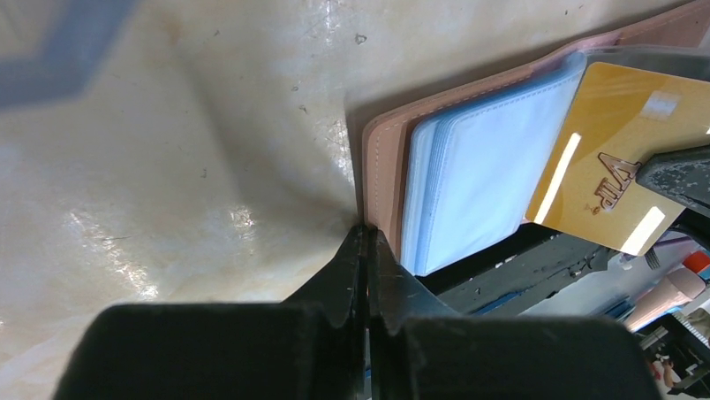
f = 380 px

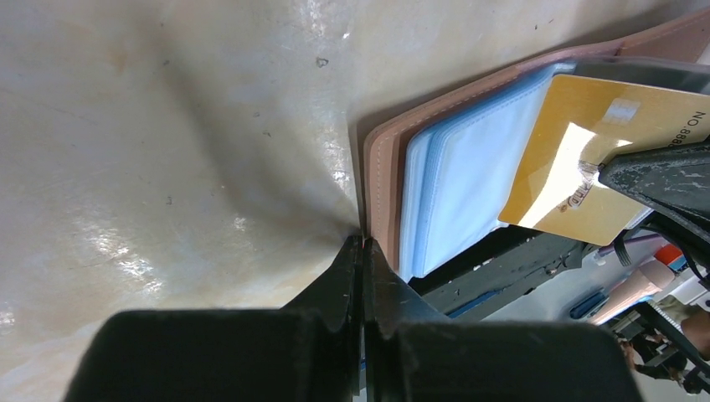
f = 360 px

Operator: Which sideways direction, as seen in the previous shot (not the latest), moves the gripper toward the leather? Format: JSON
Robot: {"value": "right"}
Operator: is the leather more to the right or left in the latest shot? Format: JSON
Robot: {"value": "right"}
